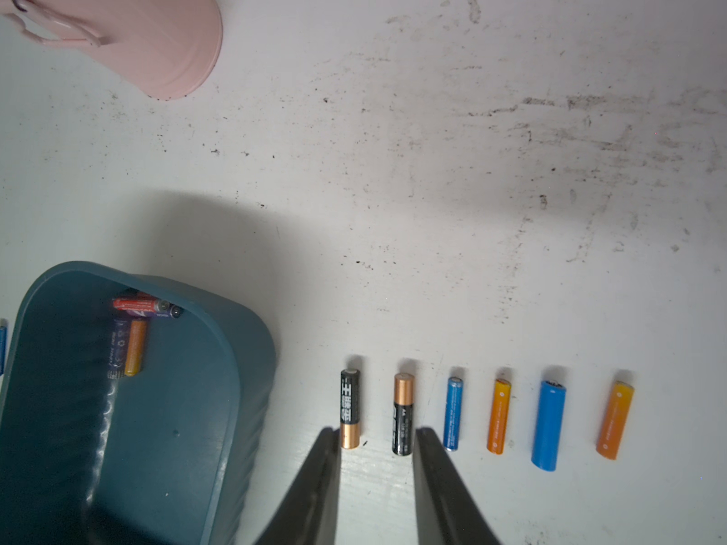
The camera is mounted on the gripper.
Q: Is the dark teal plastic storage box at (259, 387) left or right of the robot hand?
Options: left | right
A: left
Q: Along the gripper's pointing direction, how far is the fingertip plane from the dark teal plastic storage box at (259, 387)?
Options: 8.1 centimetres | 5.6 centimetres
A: 8.1 centimetres
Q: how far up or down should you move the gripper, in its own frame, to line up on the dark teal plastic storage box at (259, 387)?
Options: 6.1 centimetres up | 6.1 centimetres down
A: 6.1 centimetres down
